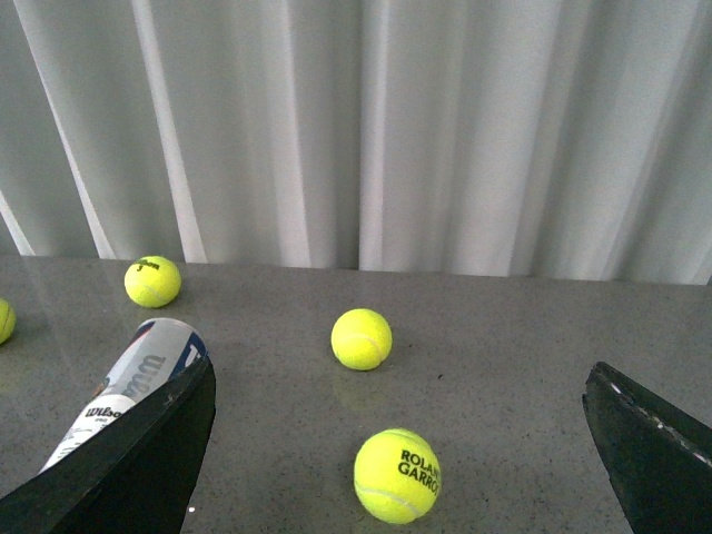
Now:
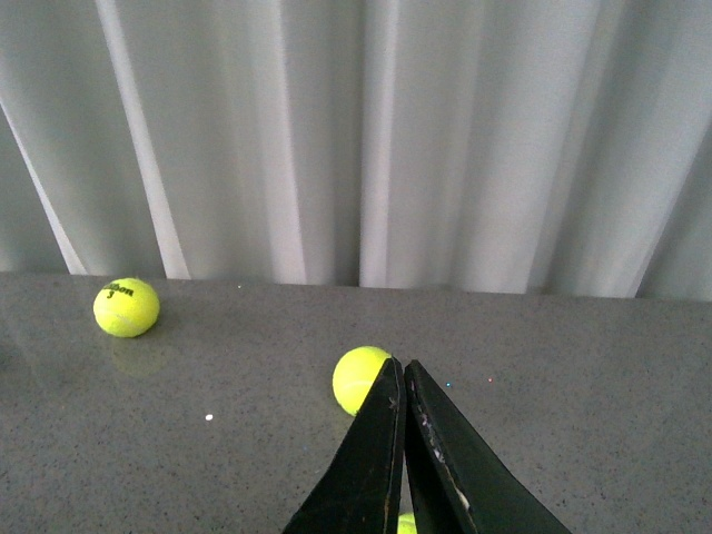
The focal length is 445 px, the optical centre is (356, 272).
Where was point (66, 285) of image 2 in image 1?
[97, 267]
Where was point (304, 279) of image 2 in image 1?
[308, 264]
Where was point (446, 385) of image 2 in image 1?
[432, 347]
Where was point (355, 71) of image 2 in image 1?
[353, 77]
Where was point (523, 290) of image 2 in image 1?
[506, 274]
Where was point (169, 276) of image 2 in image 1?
[188, 261]
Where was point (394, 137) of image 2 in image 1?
[387, 133]
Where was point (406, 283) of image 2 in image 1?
[400, 267]
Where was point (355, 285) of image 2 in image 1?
[354, 269]
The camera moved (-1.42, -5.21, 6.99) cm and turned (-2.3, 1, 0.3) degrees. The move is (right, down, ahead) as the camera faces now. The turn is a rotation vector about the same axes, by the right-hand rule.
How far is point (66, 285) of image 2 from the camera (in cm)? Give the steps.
In image 1: (97, 267)
Lens distortion: small
Corrected for the turn = (97, 267) rotated by (2.3, -1, -0.3) degrees = (86, 250)
Disparity in y = 250 - 285 = -35 px
Pixels from centre = 250 - 272 = -22 px
Depth = (focal length · move down - pixels from centre · move ahead) / disparity = (445 · (-5.21) - (-22) · 6.99) / (-35) = (-2318.45 - (-153.78)) / (-35) = -2164.67 / (-35) = 61.8 cm
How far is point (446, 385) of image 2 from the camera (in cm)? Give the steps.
In image 1: (432, 347)
Lens distortion: small
Corrected for the turn = (432, 347) rotated by (2.3, -1, -0.3) degrees = (424, 328)
Disparity in y = 328 - 385 = -57 px
Pixels from centre = 328 - 272 = 56 px
Depth = (focal length · move down - pixels from centre · move ahead) / disparity = (445 · (-5.21) - 56 · 6.99) / (-57) = (-2318.45 - 391.44) / (-57) = -2709.89 / (-57) = 47.5 cm
